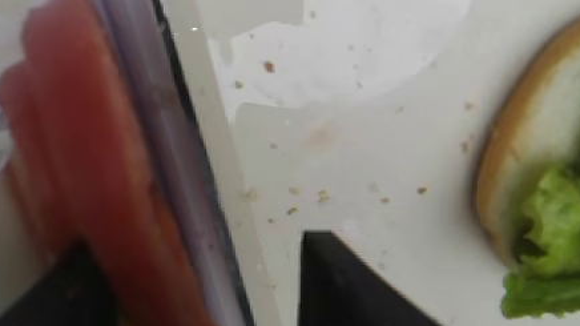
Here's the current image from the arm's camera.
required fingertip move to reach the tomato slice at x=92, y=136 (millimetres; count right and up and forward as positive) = (-19, 30, -4)
